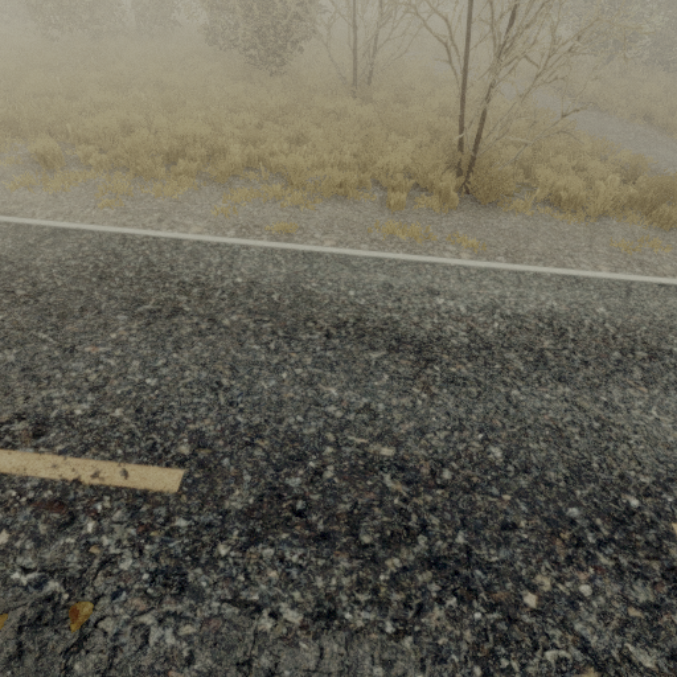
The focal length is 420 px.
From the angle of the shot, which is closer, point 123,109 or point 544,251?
point 544,251

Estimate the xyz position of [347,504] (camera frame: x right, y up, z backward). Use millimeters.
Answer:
(52, -1158, -3006)

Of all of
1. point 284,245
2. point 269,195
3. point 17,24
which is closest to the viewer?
point 284,245

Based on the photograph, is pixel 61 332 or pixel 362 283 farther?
pixel 362 283

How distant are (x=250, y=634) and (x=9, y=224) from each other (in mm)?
6079

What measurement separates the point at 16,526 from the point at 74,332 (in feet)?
6.32

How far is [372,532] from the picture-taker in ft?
9.47

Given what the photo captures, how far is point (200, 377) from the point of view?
3.74m

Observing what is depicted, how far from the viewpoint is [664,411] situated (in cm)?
398

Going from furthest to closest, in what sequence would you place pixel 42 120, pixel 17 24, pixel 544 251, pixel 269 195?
pixel 17 24
pixel 42 120
pixel 269 195
pixel 544 251

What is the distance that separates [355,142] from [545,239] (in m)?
4.99

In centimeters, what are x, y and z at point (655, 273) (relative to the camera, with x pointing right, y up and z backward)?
(452, 95, -631)

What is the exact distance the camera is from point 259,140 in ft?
30.1

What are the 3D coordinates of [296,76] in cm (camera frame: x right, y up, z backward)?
(-140, 869, -1368)

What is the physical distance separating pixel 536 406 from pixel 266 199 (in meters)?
5.24

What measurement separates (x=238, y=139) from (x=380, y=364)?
724 cm

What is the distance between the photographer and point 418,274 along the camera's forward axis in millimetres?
5466

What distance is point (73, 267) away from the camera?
4865 millimetres

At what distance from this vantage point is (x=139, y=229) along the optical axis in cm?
579

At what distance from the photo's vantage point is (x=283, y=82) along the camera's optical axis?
1311 centimetres

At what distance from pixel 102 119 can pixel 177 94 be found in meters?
4.14

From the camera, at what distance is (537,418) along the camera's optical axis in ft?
12.4

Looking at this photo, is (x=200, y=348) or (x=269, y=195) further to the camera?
(x=269, y=195)
